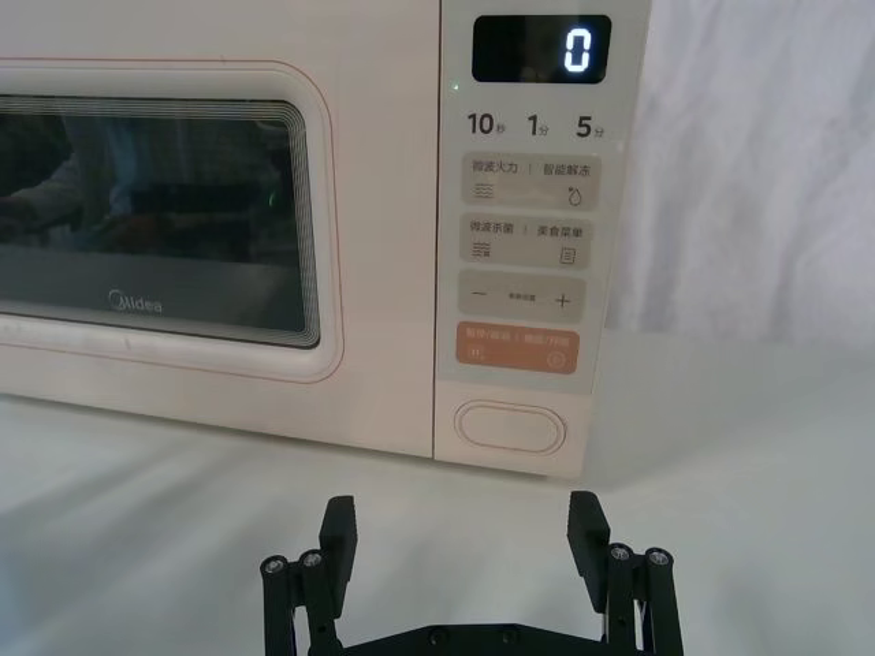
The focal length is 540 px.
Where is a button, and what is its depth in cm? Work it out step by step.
Pixel: (509, 428)
Endpoints: (454, 421), (565, 433)
Span in the image = √((565 − 454)² + (433 − 421)²) = 112 px
Real span ≈ 5.7 cm
Distance from the camera = focal length × real span ÷ span in the image = 540 × 5.7 ÷ 112 = 27.5 cm
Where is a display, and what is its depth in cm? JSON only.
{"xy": [543, 51], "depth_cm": 20.5}
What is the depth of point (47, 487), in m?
0.288
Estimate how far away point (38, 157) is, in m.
0.278
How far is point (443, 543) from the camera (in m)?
0.261
